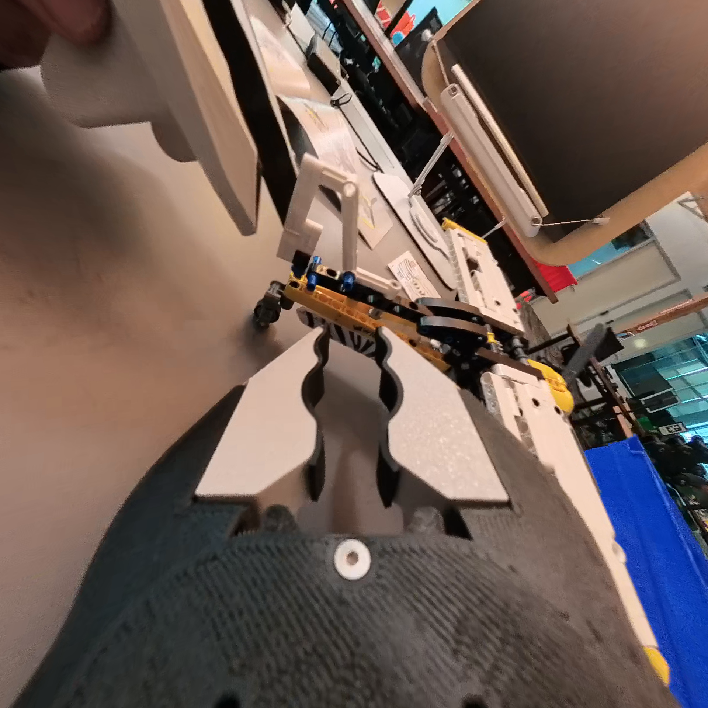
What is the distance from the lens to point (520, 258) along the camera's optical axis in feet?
5.175

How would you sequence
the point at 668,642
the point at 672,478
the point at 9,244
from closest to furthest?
the point at 9,244 < the point at 668,642 < the point at 672,478

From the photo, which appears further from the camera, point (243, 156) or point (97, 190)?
point (97, 190)

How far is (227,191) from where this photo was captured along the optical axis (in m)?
0.099

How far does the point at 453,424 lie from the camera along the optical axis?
0.265ft

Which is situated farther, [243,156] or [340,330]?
[340,330]

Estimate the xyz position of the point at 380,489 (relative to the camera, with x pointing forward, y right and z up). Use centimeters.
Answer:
(8.2, 0.7, -3.7)

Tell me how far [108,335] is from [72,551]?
73mm

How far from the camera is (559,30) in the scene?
0.349 metres

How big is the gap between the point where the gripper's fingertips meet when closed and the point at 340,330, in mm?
15

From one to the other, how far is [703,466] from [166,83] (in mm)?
2827

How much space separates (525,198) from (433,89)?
185mm

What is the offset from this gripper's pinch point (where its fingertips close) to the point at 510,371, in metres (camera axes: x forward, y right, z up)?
(0.012, 0.086, -0.024)

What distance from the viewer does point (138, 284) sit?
0.441ft

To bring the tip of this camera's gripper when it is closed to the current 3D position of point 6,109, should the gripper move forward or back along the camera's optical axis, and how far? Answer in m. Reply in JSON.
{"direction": "back", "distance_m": 0.024}

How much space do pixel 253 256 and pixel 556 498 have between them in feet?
0.643

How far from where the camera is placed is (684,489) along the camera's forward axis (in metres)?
2.741

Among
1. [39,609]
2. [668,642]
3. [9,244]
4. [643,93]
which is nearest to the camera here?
[39,609]

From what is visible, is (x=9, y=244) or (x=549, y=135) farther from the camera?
(x=549, y=135)

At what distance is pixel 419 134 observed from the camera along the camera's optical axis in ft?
5.732

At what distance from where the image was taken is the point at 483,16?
0.353m

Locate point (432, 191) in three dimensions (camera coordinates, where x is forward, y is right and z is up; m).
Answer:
(3.339, 0.881, 1.826)

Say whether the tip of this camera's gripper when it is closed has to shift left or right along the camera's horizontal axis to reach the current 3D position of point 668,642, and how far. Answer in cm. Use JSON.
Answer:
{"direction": "right", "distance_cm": 19.0}

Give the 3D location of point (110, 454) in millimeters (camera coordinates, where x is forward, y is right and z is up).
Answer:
(102, -84, -35)

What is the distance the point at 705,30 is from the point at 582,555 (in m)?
0.631

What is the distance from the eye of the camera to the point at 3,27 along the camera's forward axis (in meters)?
0.104

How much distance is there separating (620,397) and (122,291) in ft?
15.323
